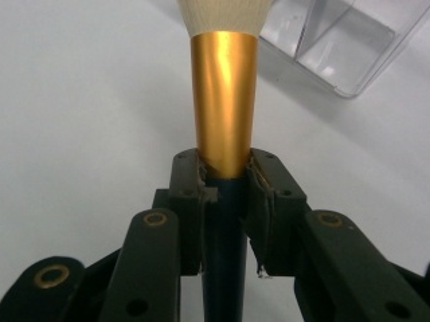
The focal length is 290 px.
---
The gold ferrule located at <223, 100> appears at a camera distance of 8.4 centimeters.
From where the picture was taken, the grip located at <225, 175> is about 9.1 centimeters away.
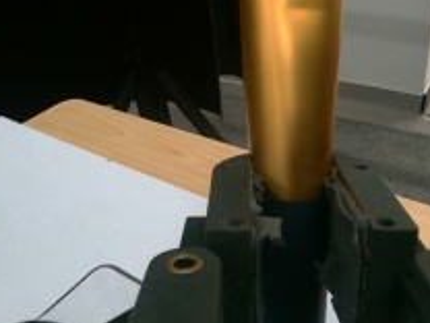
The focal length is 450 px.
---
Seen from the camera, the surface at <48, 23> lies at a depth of 120.3 centimeters.
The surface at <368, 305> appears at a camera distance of 7.2 centimeters.
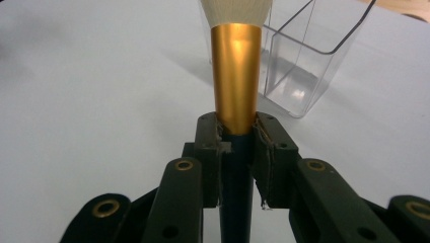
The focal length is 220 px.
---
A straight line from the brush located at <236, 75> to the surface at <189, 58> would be 20.1 centimeters long.
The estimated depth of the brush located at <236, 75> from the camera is 8.4 centimeters.
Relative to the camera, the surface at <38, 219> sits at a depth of 19.7 centimeters.
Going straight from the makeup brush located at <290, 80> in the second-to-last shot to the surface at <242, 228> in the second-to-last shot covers 2.9 centimeters.
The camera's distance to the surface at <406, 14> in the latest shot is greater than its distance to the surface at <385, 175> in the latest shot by 11.1 centimeters.
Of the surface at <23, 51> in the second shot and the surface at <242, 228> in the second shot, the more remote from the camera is the surface at <23, 51> in the second shot.
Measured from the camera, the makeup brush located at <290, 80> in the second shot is 8.2 centimeters away.
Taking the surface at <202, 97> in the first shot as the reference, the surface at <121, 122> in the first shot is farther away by 9.7 centimeters.
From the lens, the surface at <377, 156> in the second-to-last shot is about 146.2 centimeters away.
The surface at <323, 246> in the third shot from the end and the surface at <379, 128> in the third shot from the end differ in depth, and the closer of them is the surface at <323, 246> in the third shot from the end.
